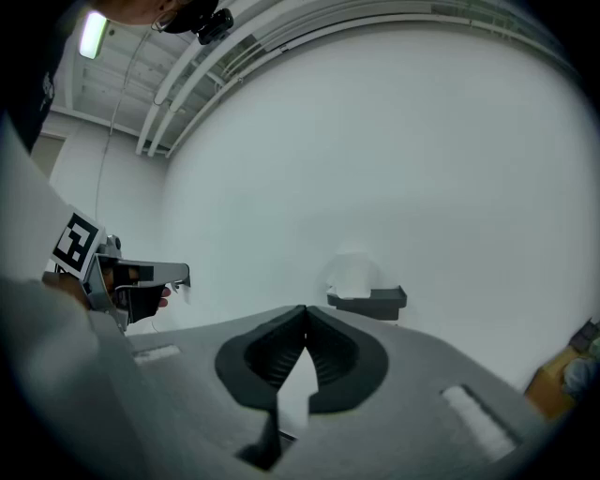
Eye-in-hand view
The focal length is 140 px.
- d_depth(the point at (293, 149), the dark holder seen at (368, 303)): 22.3 centimetres
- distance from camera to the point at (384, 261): 33.4 centimetres
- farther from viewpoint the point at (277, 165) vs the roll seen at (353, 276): The point at (277, 165)
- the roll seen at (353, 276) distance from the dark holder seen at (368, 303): 7.0 centimetres
